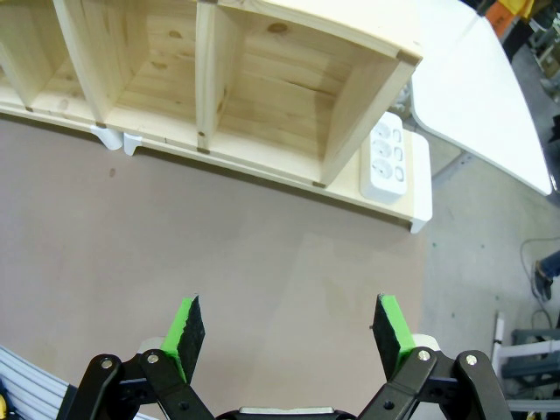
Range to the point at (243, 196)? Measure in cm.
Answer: 52.7cm
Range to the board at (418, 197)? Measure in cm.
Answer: 54.2cm
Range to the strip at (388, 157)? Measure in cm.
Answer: 51.0cm
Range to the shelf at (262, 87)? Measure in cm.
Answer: 53.7cm
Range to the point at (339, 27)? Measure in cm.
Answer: 24.0cm
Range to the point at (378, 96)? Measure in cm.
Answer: 30.7cm
